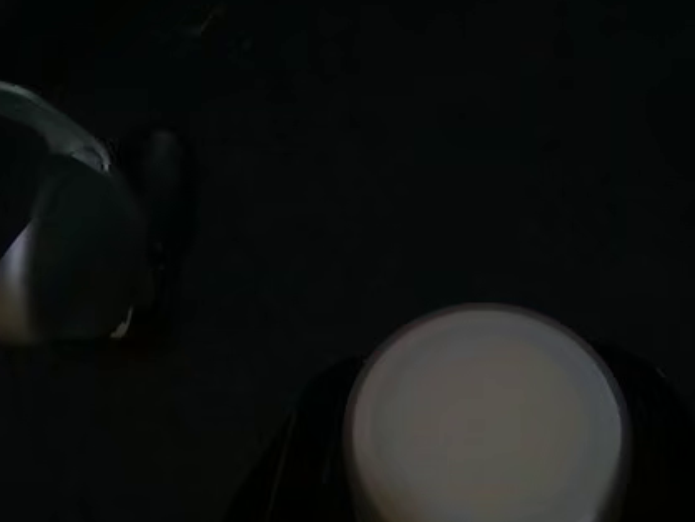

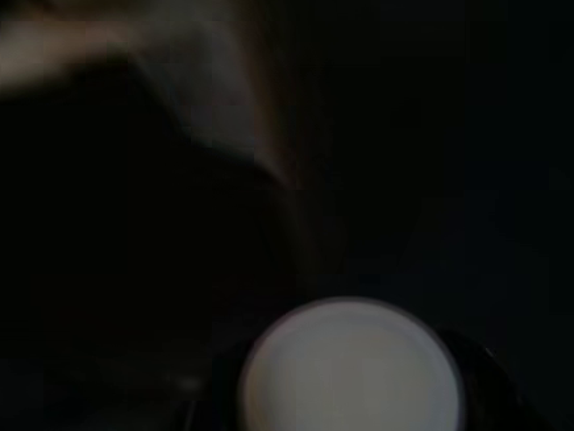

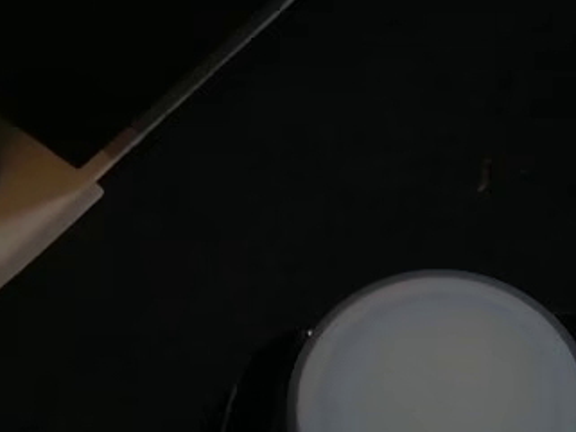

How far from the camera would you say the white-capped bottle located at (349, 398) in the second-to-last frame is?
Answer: approx. 7.4cm
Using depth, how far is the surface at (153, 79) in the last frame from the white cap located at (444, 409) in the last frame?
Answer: approx. 58.3cm
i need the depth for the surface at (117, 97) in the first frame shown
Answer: approx. 60.5cm
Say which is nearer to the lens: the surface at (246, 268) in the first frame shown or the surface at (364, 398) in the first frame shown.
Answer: the surface at (364, 398) in the first frame shown
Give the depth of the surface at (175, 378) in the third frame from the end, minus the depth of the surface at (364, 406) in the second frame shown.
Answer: 58.1cm
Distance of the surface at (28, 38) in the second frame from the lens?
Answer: approx. 80.5cm
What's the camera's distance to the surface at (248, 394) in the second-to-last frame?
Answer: approx. 7.6cm
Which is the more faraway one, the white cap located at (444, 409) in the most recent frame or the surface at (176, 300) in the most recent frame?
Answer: the surface at (176, 300) in the most recent frame
